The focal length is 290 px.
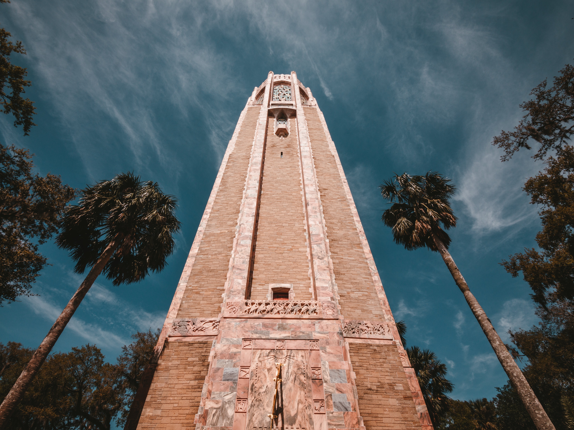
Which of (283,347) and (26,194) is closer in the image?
(283,347)

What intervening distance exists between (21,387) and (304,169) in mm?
13940

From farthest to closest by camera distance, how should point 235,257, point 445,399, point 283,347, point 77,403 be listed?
1. point 77,403
2. point 445,399
3. point 235,257
4. point 283,347

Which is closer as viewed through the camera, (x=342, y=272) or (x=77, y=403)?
(x=342, y=272)

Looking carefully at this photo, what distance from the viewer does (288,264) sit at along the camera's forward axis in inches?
463

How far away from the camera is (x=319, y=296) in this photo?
9282 millimetres

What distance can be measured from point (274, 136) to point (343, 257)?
11736mm

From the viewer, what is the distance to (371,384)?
8.61 m

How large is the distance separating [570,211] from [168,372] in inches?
714

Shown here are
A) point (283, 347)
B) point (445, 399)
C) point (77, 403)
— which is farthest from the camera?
point (77, 403)

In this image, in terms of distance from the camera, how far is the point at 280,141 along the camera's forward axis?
2025 cm

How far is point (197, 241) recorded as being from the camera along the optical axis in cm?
1230

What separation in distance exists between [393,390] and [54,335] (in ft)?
33.7

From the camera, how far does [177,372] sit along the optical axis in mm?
8381

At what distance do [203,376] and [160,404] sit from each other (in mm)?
1244

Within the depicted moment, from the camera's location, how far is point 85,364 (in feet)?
68.9

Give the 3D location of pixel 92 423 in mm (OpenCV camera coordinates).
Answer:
(-13921, 14872, 20181)

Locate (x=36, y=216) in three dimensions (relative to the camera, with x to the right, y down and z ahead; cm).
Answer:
(-1090, 4, 1219)

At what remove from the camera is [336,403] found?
22.8 feet

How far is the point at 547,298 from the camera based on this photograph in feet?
49.4

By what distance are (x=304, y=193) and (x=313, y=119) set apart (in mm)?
10084

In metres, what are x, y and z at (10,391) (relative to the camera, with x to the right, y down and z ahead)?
(-7.31, 4.66, 7.41)

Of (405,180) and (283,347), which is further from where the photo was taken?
(405,180)
